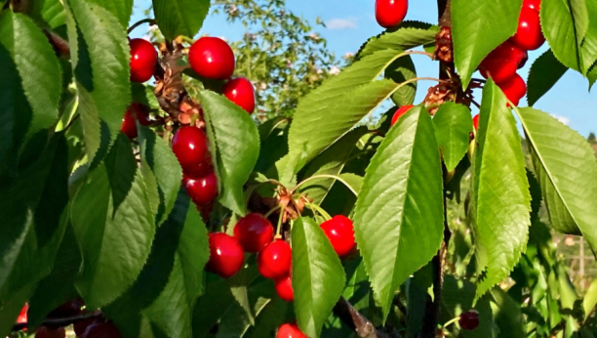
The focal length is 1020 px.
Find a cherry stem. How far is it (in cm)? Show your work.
Pixel: (324, 177)
Endpoints: (293, 188), (356, 191)
Size in the image = √((356 − 293)² + (191 − 188)²) = 63 px
Real size ≈ 3.5 cm
Depth = focal length × real size ÷ size in the image = 1020 × 3.5 ÷ 63 = 56.7 cm
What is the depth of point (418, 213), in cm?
43.2
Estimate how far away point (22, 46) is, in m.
0.39
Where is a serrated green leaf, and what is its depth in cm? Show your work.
Pixel: (497, 191)
Endpoints: (490, 80), (497, 281)
Size in the image = √((497 − 490)² + (281 − 80)²) = 201 px
Real size ≈ 8.4 cm
Depth = focal length × real size ÷ size in the image = 1020 × 8.4 ÷ 201 = 42.6 cm
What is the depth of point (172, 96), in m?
0.47
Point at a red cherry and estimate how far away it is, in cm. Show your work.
Pixel: (191, 150)
Endpoints: (184, 127), (200, 176)
Size in the image = √((200 − 184)² + (176 − 127)²) = 52 px
Real size ≈ 2.3 cm
Depth = focal length × real size ÷ size in the image = 1020 × 2.3 ÷ 52 = 45.1 cm
